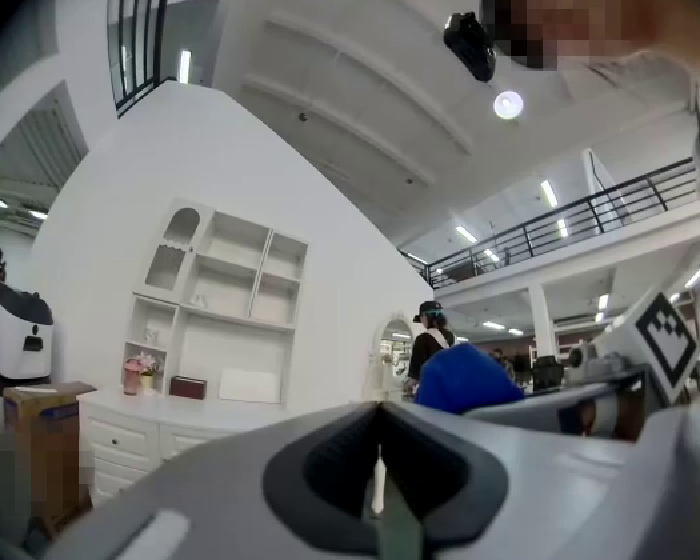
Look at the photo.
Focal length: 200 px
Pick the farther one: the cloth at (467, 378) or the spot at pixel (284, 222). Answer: The spot at pixel (284, 222)
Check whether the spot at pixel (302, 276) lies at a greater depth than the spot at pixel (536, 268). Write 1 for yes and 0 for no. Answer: 0
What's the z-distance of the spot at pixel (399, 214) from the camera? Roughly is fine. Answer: 20 feet
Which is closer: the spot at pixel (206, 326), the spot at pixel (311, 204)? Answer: The spot at pixel (206, 326)
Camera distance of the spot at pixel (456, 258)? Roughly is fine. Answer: 16 feet
